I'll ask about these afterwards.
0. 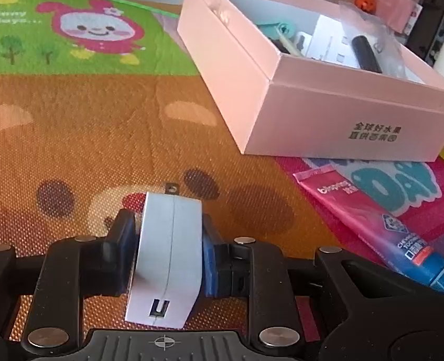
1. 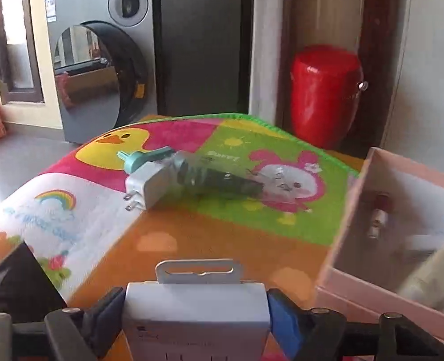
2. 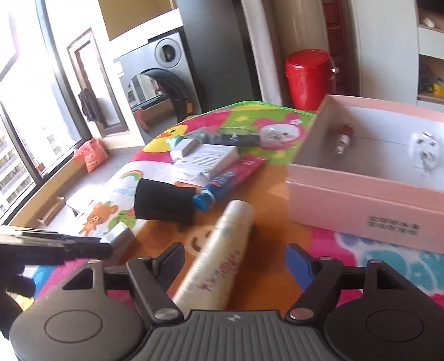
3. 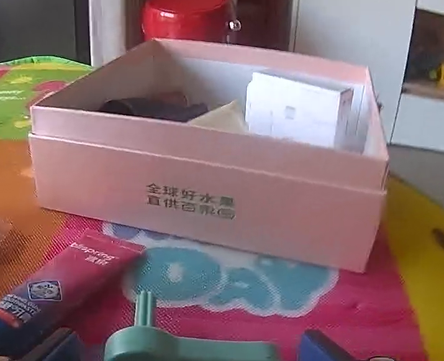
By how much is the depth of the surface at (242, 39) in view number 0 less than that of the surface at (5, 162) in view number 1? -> 1278 mm
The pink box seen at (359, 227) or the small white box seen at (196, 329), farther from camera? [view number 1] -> The pink box
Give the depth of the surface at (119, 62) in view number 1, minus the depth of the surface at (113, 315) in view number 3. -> 980 mm
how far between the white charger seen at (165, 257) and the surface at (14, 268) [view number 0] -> Approximately 45 mm
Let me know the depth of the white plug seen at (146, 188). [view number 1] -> Approximately 312 mm
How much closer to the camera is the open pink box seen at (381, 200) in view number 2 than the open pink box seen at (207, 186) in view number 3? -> 95 mm
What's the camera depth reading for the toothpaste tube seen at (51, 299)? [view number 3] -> Approximately 190 mm
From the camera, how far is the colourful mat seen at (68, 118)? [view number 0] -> Approximately 217 mm
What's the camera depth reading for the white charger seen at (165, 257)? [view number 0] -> Approximately 114 mm
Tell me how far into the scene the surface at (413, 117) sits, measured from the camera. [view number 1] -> Approximately 1403 mm
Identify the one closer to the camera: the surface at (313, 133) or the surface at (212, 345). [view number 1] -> The surface at (212, 345)
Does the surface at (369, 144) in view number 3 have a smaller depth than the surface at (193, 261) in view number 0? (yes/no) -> No
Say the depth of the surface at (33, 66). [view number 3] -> Approximately 549 mm
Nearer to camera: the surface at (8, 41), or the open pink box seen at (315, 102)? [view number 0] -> The open pink box seen at (315, 102)
